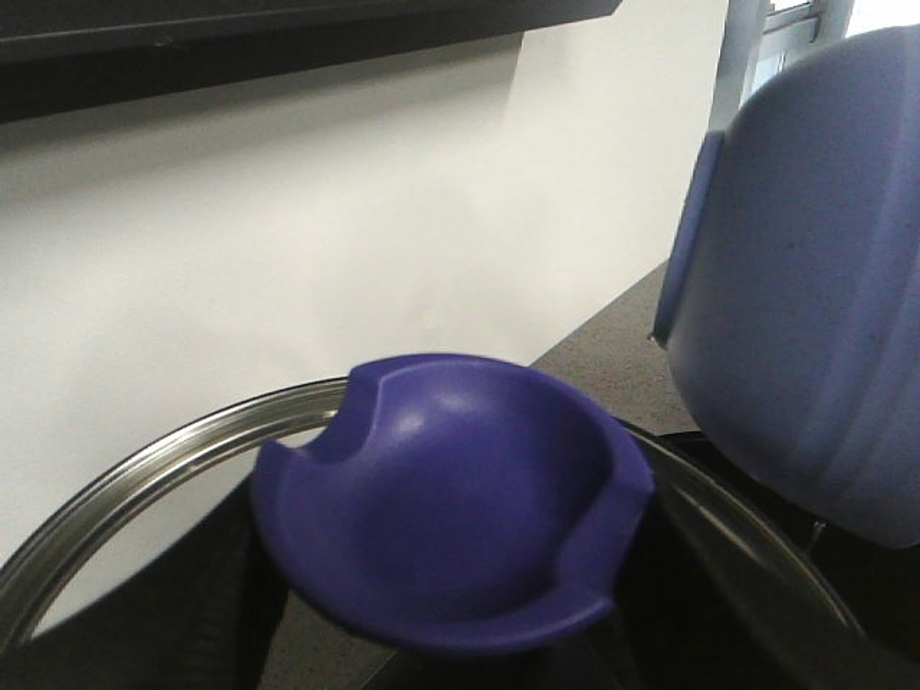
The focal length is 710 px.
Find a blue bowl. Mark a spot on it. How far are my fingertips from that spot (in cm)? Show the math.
Where the fingertips would meet: at (458, 517), depth: about 11.6 cm
Blue bowl: at (457, 518), depth: about 11.2 cm
Forward = object depth - fingertip depth = 11.2 - 11.6 = -0.4 cm
Right of the fingertips: about 0.0 cm
Down from the fingertips: about -0.1 cm
Distance = sqrt(forward^2 + right^2 + down^2) = sqrt((-0.4)^2 + 0.0^2 + (-0.1)^2) = 0.4 cm
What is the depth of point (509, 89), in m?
0.479
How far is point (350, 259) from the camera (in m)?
0.405
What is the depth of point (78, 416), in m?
0.301
